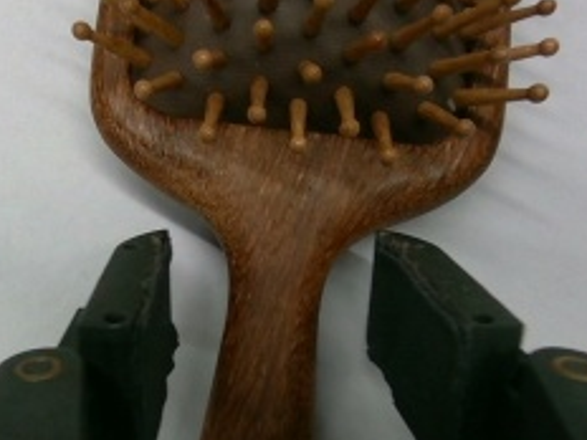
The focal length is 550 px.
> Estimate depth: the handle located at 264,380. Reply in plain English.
Approximately 85 millimetres.
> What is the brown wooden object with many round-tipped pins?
It is a wooden paddle hairbrush.
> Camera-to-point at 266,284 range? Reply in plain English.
The camera is 89 millimetres from the point at 266,284.
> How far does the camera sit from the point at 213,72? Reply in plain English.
93 millimetres, roughly.
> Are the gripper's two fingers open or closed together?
The gripper's two fingers are open, with a gap between them.
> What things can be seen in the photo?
A wooden hairbrush, two dark gripper fingers and a white surface
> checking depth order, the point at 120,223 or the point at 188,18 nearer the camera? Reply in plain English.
Looks like the point at 188,18.
